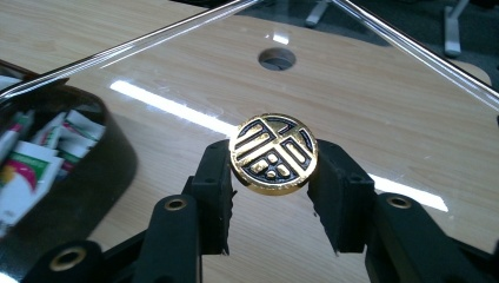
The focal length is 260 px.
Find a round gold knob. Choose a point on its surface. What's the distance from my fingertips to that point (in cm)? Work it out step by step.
Where the fingertips would meet: at (269, 156), depth ~ 11.2 cm
Round gold knob: at (272, 144), depth ~ 9.5 cm
Forward = object depth - fingertip depth = 9.5 - 11.2 = -1.7 cm
Right of the fingertips ~ 0.0 cm
Down from the fingertips ~ -0.5 cm
Distance = sqrt(forward**2 + right**2 + down**2) = sqrt((-1.7)**2 + 0.0**2 + (-0.5)**2) = 1.8 cm
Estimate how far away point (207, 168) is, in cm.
8.1
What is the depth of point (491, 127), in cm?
26.1
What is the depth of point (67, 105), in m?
0.242
